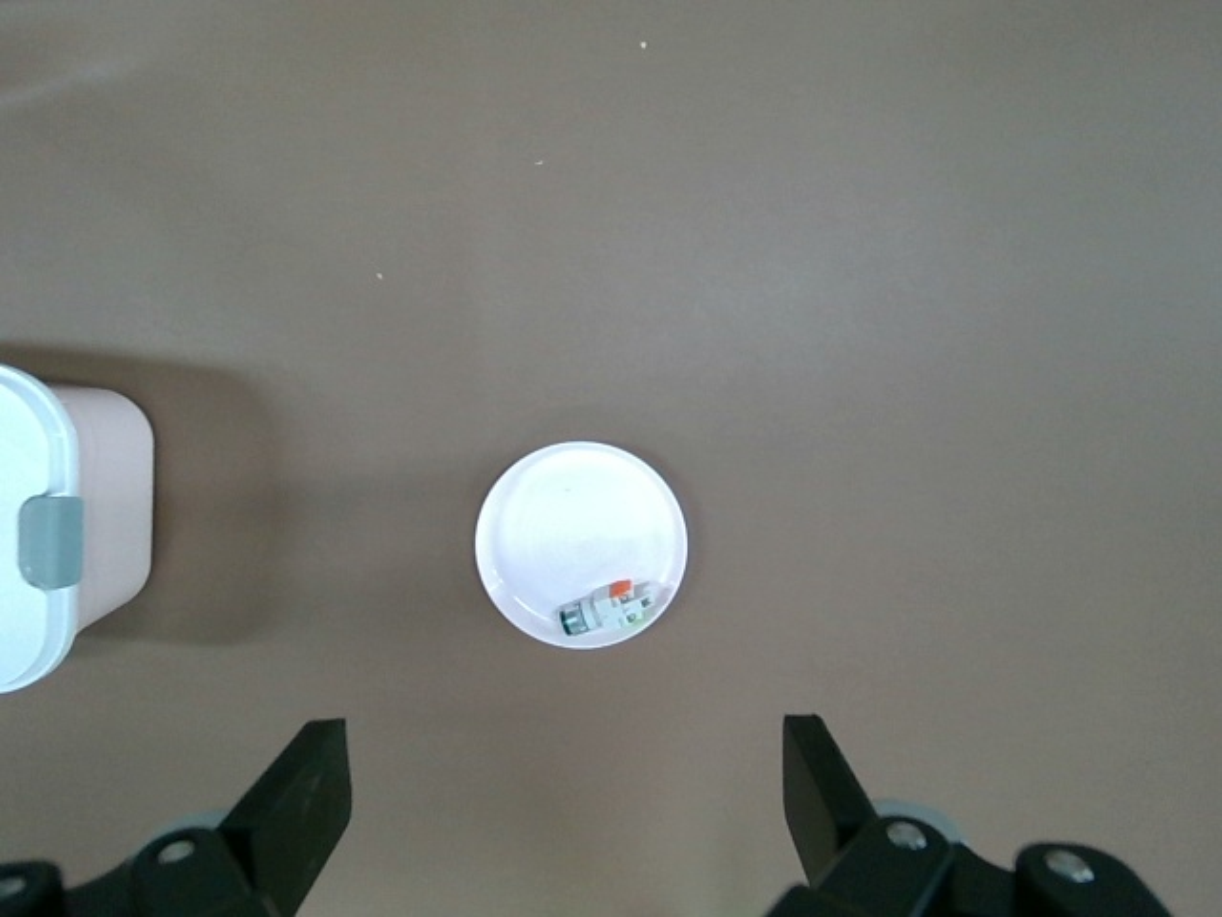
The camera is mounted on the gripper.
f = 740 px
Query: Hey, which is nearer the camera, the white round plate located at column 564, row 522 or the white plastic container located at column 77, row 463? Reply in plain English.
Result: That would be the white plastic container.
